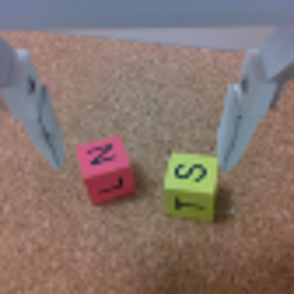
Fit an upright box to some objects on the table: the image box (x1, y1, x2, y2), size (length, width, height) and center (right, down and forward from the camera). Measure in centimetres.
1. yellow-green letter cube: [164, 154, 217, 220]; [6.4, 3.7, 3.5]; [3.2, 2.0, 27.6] cm
2. red letter cube: [77, 136, 136, 203]; [3.6, 3.1, 3.5]; [-3.1, 2.0, 28.2] cm

